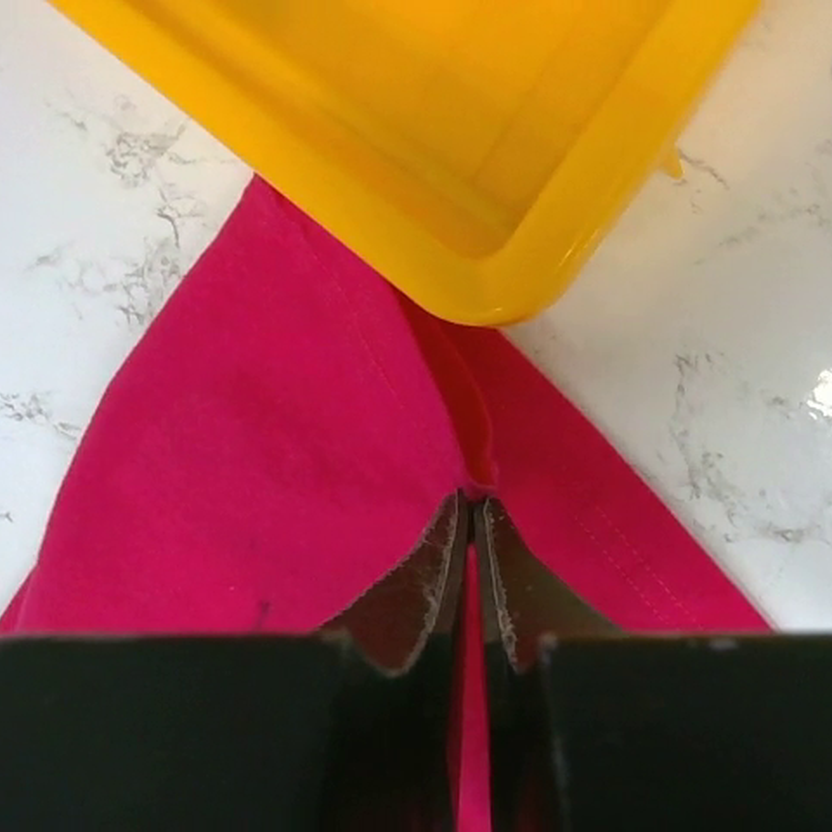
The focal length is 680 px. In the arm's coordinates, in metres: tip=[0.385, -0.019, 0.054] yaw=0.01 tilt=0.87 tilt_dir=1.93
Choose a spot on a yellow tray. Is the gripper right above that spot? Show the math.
Yellow tray: pixel (470, 139)
Spot straight below the gripper: (471, 512)
Gap right in the picture: about -0.014 m
Gap up in the picture: about 0.093 m
Picture right, in the arm's axes = (cos(yaw), sin(yaw)) = (cos(0.01), sin(0.01)) = (1.000, 0.010)
Picture up, in the arm's axes = (-sin(yaw), cos(yaw)) = (-0.010, 1.000)
Move = gap right * picture right + gap up * picture up = -0.014 * (1.000, 0.010) + 0.093 * (-0.010, 1.000) = (-0.015, 0.093) m
Target = tip + move = (0.385, -0.019) + (-0.015, 0.093) = (0.370, 0.074) m
Length of the move = sqrt((-0.015)^2 + 0.093^2) = 0.094 m
Lined up (within 0.02 m)? 0.094 >= 0.02, so no
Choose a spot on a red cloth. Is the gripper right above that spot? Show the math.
Red cloth: pixel (273, 449)
Spot straight below the gripper: (471, 512)
Gap right in the picture: about -0.079 m
Gap up in the picture: about 0.007 m
Picture right, in the arm's axes = (cos(yaw), sin(yaw)) = (cos(0.01), sin(0.01)) = (1.000, 0.010)
Picture up, in the arm's axes = (-sin(yaw), cos(yaw)) = (-0.010, 1.000)
Move = gap right * picture right + gap up * picture up = -0.079 * (1.000, 0.010) + 0.007 * (-0.010, 1.000) = (-0.079, 0.006) m
Target = tip + move = (0.385, -0.019) + (-0.079, 0.006) = (0.306, -0.013) m
Length of the move = sqrt((-0.079)^2 + 0.006^2) = 0.079 m
Lined up (within 0.02 m)? 0.079 >= 0.02, so no
